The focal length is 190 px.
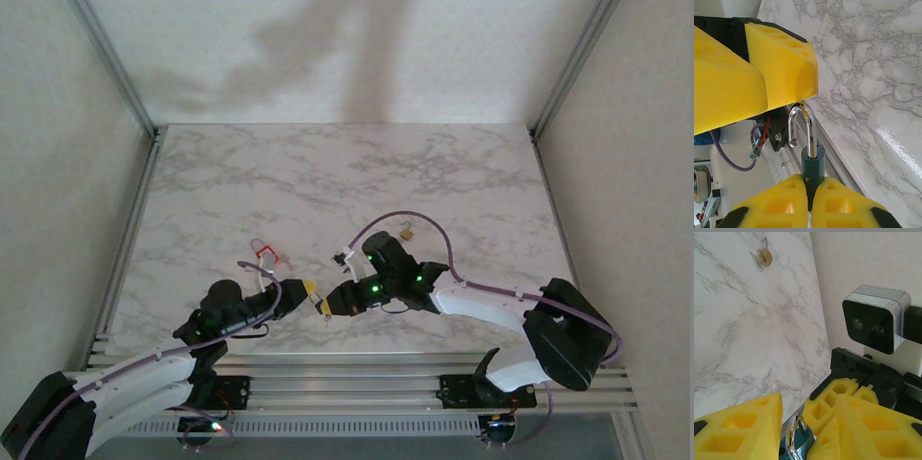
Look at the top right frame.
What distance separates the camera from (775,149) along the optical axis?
347 millimetres

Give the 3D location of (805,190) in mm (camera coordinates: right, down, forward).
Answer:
(-1, 31, 76)

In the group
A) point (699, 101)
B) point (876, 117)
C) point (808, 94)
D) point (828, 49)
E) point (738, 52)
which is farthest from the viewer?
point (828, 49)

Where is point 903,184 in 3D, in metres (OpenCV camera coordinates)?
(0.086, 0.064, 0.167)

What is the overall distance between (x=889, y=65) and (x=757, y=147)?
28.7 centimetres

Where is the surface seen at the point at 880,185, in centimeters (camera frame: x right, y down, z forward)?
(7.3, 7.2, 18.4)

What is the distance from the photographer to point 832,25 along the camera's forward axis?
256 mm

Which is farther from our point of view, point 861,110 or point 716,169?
point 716,169

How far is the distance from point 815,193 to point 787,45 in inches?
2.98

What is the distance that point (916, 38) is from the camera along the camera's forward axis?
0.544 ft

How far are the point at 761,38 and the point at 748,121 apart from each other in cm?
41.2

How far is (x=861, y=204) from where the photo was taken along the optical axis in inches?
2.57

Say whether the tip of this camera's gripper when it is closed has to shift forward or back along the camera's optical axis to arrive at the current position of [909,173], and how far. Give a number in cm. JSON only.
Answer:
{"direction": "forward", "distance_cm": 7.0}

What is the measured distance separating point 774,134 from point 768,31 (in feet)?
0.844

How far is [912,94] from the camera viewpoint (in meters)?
0.166

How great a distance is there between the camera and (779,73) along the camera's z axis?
99mm

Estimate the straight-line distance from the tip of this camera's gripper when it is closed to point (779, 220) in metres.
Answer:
0.036

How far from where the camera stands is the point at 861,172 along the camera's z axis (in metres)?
0.203

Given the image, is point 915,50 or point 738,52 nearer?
point 738,52

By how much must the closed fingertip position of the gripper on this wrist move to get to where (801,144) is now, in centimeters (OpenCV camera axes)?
(-1.1, 1.1, 20.6)

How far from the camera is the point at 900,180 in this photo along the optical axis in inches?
6.65

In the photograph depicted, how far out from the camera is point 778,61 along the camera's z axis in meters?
0.098

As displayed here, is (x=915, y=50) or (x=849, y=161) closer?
(x=915, y=50)

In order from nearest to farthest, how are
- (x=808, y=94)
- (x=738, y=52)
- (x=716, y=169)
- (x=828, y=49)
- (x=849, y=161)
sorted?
(x=808, y=94) → (x=738, y=52) → (x=849, y=161) → (x=828, y=49) → (x=716, y=169)

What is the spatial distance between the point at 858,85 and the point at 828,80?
53 mm

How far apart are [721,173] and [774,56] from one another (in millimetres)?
680

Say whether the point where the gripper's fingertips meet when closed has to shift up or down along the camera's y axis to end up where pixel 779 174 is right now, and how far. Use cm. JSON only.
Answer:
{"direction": "down", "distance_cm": 7.5}
